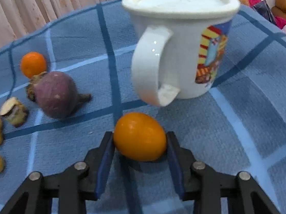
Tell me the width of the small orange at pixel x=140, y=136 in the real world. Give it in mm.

38 mm.

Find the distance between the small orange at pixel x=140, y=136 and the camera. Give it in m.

0.10 m.

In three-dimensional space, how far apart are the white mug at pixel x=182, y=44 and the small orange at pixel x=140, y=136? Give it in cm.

7 cm.

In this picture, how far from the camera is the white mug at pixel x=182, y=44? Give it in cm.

10 cm.

